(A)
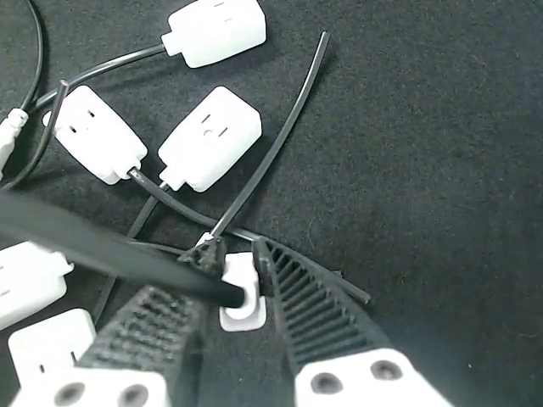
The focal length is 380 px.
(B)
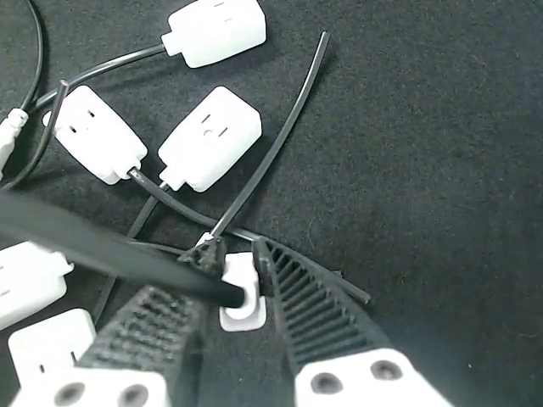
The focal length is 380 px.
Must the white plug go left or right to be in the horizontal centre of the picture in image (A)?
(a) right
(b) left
a

